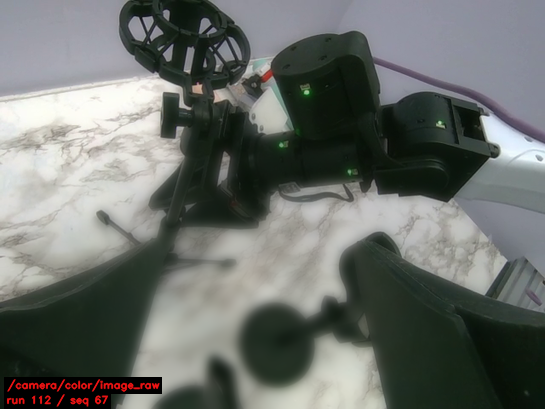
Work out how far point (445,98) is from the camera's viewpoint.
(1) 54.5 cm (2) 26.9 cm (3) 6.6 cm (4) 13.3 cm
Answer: 2
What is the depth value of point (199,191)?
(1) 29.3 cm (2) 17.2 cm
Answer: 1
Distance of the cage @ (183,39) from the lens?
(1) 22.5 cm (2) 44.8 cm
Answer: 1
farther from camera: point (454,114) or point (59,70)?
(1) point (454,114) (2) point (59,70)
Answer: 2
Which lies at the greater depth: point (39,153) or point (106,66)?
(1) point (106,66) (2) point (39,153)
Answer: 1
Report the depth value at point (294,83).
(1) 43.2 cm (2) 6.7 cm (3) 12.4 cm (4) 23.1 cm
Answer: 4
